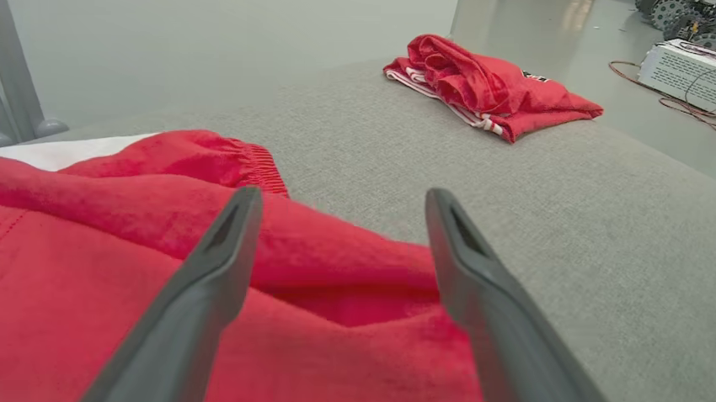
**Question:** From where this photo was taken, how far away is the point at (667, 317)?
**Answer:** I'd say 10.9 in.

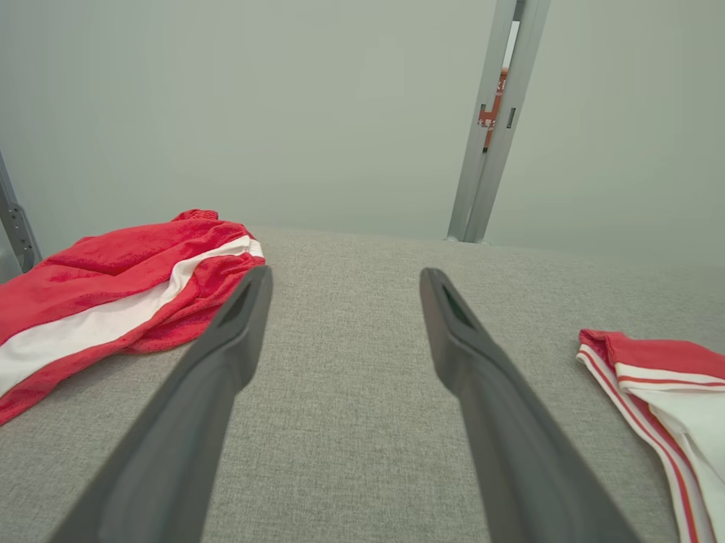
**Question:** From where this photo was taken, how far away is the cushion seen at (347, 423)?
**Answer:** I'd say 8.9 in.

